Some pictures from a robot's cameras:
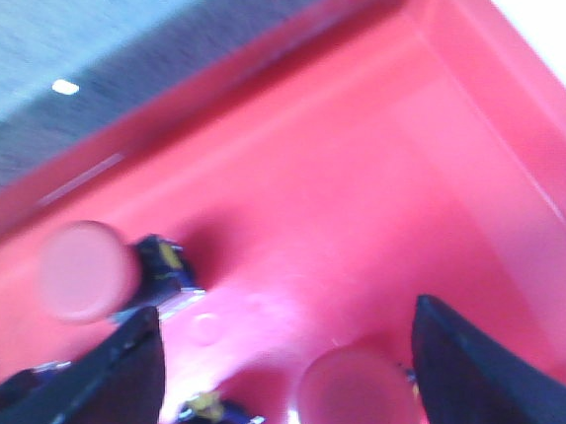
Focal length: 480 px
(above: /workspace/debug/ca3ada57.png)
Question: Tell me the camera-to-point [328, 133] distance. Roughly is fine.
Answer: ~247 mm.

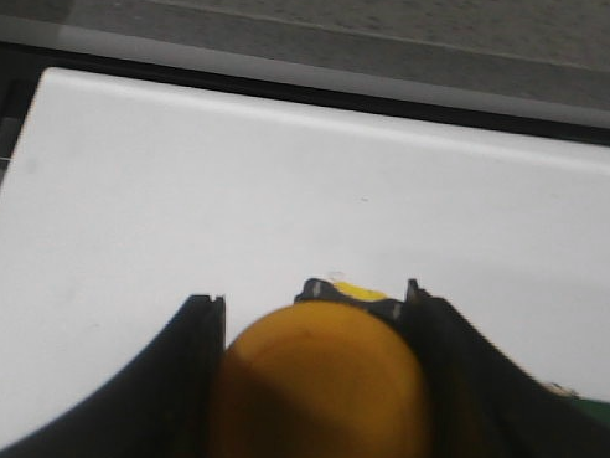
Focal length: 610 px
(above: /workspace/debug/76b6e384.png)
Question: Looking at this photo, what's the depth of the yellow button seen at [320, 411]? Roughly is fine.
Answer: ~104 mm.

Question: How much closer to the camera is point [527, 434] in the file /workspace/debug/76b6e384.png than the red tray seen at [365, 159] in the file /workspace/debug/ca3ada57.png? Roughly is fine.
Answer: 173 mm.

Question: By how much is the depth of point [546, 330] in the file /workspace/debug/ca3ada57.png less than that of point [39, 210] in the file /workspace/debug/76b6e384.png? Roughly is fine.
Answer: 194 mm.

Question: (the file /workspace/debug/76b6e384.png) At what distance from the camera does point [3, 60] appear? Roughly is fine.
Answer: ~441 mm.

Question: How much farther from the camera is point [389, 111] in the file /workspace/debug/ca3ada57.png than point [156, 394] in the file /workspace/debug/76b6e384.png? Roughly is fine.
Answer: 165 mm.

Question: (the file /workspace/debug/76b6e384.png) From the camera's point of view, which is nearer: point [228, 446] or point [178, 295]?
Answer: Point [228, 446].

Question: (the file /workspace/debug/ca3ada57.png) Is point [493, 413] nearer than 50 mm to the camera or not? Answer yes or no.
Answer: No.

